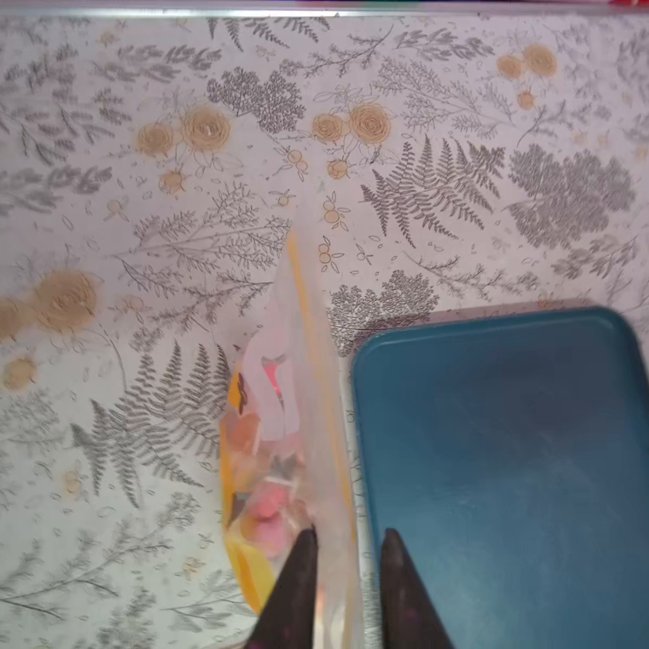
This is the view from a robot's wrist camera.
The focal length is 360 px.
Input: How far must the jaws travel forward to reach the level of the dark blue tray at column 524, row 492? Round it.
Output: I'd say 14 cm.
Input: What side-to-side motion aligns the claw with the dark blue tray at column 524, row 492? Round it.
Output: 14 cm to the right, roughly.
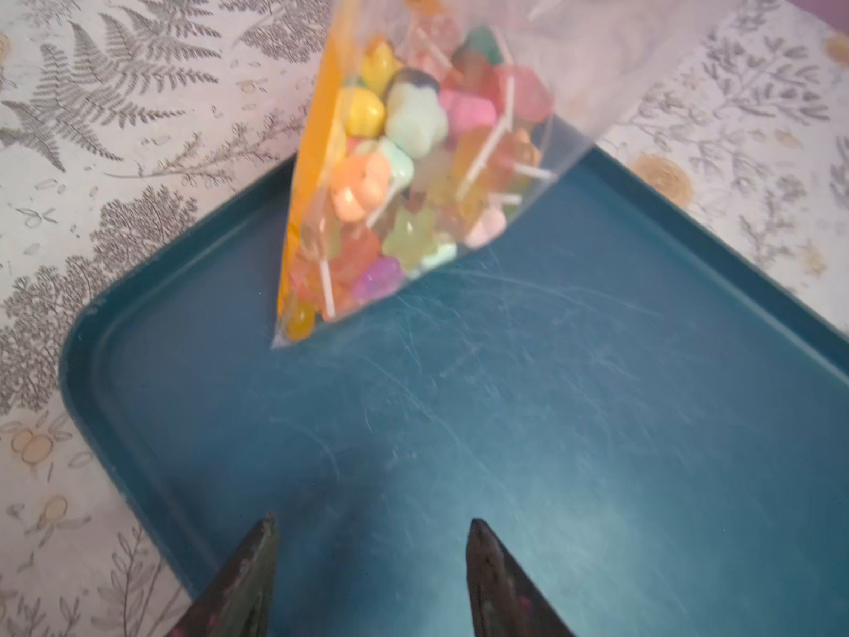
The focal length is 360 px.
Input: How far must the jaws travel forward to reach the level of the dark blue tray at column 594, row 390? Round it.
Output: I'd say 6 cm.
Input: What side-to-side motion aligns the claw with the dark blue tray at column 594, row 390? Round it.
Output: 10 cm to the right, roughly.
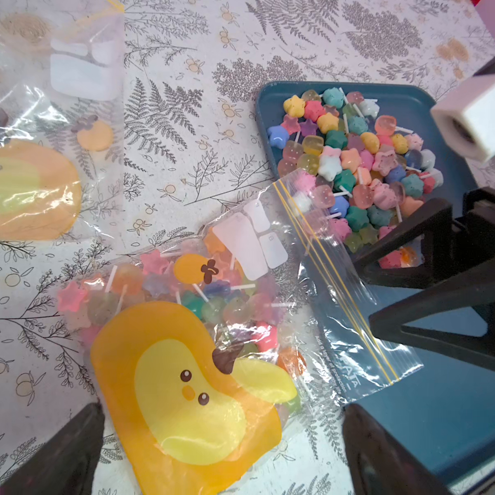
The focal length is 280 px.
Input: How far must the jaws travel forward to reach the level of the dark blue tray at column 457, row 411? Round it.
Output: I'd say 10 cm.
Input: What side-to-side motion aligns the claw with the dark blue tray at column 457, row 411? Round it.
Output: 21 cm to the right, roughly.
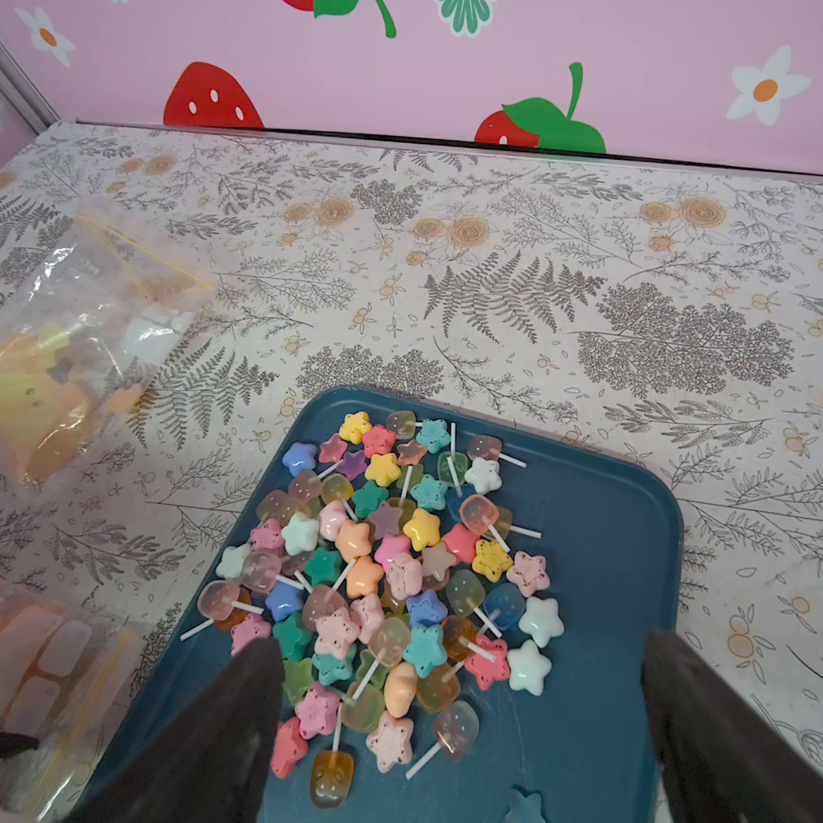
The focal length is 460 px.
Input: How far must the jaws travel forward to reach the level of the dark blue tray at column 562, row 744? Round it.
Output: I'd say 8 cm.
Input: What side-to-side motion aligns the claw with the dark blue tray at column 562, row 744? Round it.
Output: 5 cm to the right, roughly.
